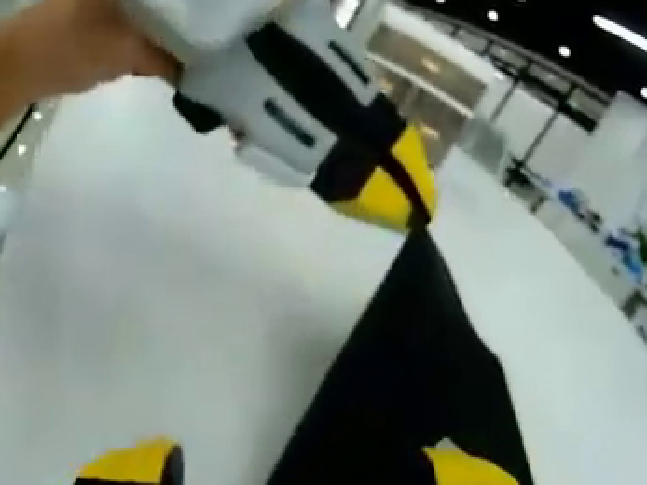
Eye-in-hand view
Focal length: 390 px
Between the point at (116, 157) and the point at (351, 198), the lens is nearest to the point at (351, 198).
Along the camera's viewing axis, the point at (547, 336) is 16.1 inches out.
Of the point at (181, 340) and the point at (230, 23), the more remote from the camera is the point at (181, 340).
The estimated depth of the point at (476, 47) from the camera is 217.8 inches.
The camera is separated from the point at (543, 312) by 18.2 inches.
